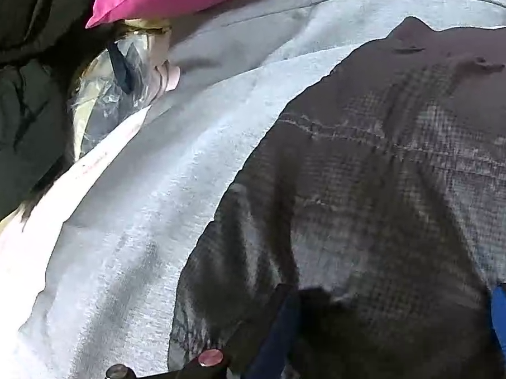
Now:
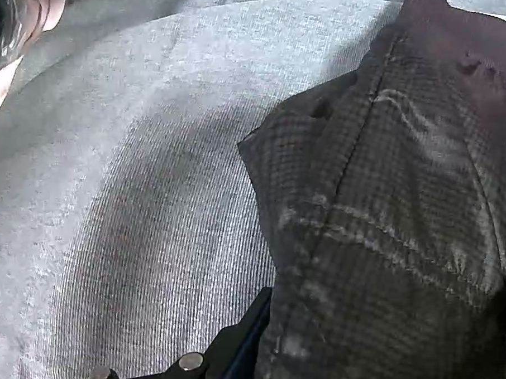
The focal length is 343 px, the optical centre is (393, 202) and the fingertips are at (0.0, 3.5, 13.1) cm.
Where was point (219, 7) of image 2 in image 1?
[281, 62]
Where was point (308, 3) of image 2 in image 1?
[337, 51]
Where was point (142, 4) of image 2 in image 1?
[235, 70]
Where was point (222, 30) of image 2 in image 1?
[283, 75]
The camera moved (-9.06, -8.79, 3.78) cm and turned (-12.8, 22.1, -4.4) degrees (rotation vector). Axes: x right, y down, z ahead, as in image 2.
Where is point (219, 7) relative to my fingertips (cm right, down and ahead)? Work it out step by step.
Same point in image 1: (281, 62)
Lens distortion: too large to triangulate
Estimated depth ≈ 17.1 cm
Right of the camera ≈ -11.0 cm
Down from the camera ≈ -12.3 cm
From the fingertips = (right, down, depth) - fingertips = (-11.0, -12.3, 17.1) - (0.0, 3.5, 13.1) = (-11.0, -15.8, 4.0) cm
Between the fingers? no
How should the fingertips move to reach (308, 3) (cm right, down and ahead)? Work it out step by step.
Same point in image 1: (337, 51)
Lens distortion: large, but it has little effect on this depth
Corrected for the turn = (337, 51) rotated by (12.8, -22.1, 4.4) degrees = (181, -101)
Parallax in x = 181 - 308 = -127 px
Pixels from centre = 181 - 393 = -212 px
Depth = (focal length * move right - pixels from centre * move ahead) / parallax = (343 * (-9.06) - (-212) * 3.78) / (-127) = (-3107.58 - (-801.36)) / (-127) = -2306.22 / (-127) = 18.2 cm
Right of the camera ≈ -5.3 cm
Down from the camera ≈ -12.3 cm
From the fingertips = (right, down, depth) - fingertips = (-5.3, -12.3, 18.2) - (0.0, 3.5, 13.1) = (-5.3, -15.8, 5.1) cm
Between the fingers? no
